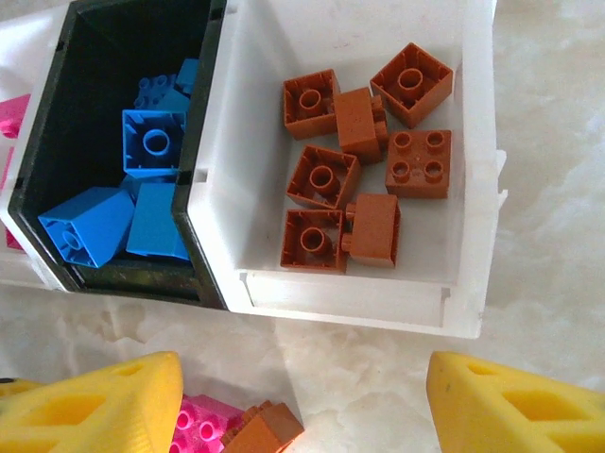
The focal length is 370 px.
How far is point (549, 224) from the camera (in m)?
0.18
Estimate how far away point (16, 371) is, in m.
0.28
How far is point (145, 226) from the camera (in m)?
0.19
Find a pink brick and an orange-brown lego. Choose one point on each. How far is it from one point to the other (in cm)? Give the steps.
Pink brick: at (204, 419), depth ≈ 19.7 cm
Orange-brown lego: at (412, 84), depth ≈ 20.9 cm
Offset across the image ≈ 21.6 cm
Depth offset = 20.9 - 19.7 = 1.2 cm
Straight-line distance = √(offset across the image² + depth offset²) = √(21.6² + 1.2²) = 21.6 cm
